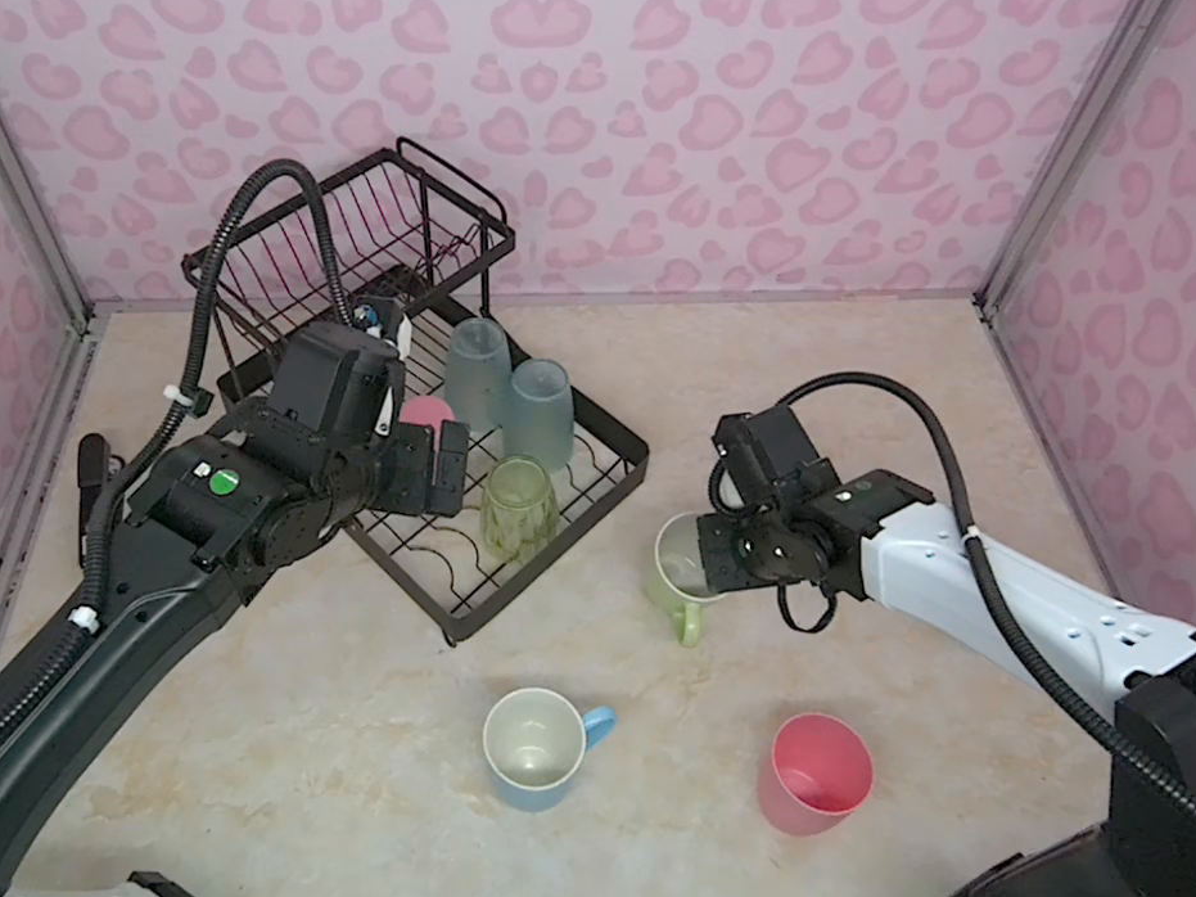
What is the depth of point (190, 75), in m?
1.022
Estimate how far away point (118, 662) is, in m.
0.451
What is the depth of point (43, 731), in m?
0.427
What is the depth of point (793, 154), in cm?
110.6
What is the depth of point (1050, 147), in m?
1.095
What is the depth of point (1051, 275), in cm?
116.1
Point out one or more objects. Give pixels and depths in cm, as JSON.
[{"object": "green transparent cup", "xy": [520, 506], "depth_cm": 91.7}, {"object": "blue mug white inside", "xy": [535, 742], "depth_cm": 86.0}, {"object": "pink cup", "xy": [817, 772], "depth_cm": 84.8}]
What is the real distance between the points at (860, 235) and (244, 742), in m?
0.912
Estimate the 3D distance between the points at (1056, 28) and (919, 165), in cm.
18.8
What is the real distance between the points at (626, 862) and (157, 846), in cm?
40.1
